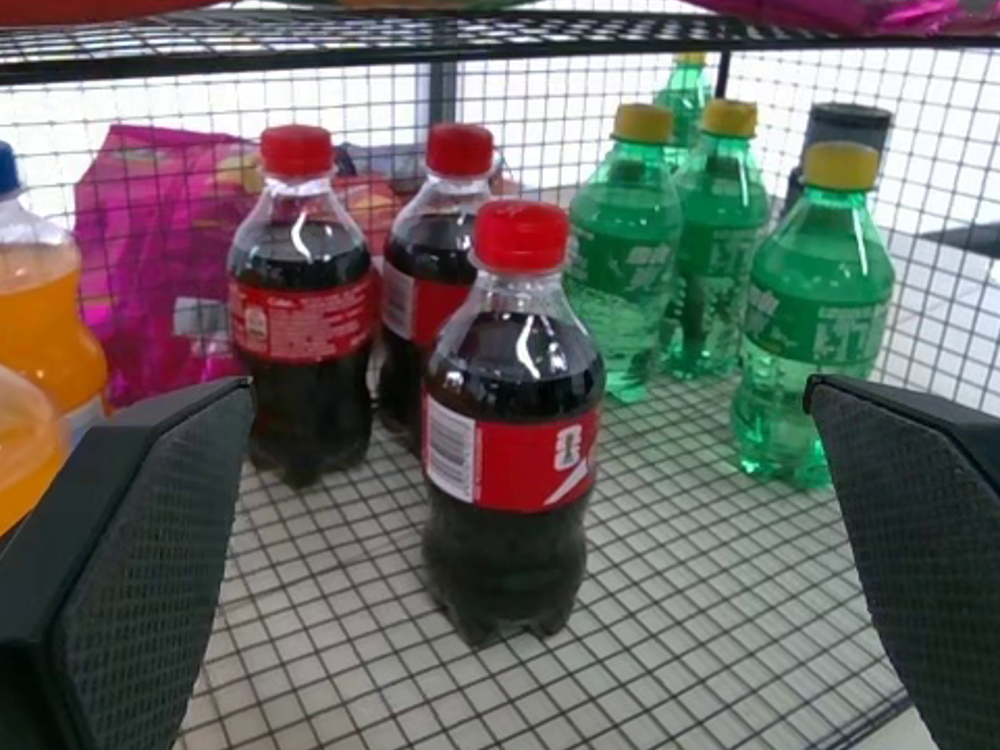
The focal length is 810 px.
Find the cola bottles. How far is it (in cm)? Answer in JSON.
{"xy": [510, 414], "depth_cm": 25.6}
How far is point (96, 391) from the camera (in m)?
0.323
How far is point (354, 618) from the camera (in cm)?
30.2
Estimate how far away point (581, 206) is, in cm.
42.9
